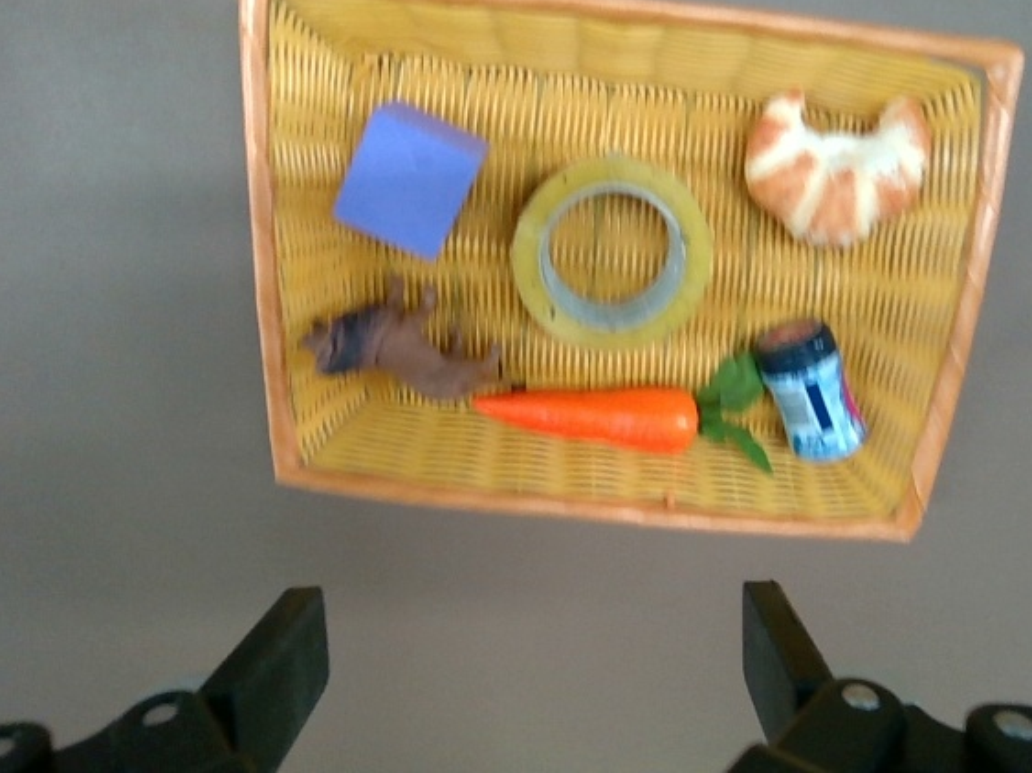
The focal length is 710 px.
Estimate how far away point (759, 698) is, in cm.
13.4
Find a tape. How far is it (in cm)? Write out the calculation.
Position in the image: (662, 306)
Edges: (512, 252), (712, 252)
Apparent size = 712 - 512 = 200 px
Actual size: about 11.2 cm
Depth = focal length * actual size / apparent size = 710 * 11.2 / 200 = 39.8 cm
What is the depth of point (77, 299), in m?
0.461
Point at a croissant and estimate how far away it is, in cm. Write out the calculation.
Position in the image: (829, 185)
Edges: (747, 163), (922, 175)
Apparent size = sqrt((922 - 747)^2 + (175 - 163)^2) = 175 px
Actual size: about 9.5 cm
Depth = focal length * actual size / apparent size = 710 * 9.5 / 175 = 38.5 cm
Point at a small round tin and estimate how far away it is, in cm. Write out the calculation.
Position in the image: (796, 356)
Edges: (785, 323), (833, 459)
Apparent size = sqrt((833 - 785)^2 + (459 - 323)^2) = 144 px
Actual size: about 8.8 cm
Depth = focal length * actual size / apparent size = 710 * 8.8 / 144 = 43.4 cm
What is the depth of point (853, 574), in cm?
51.3
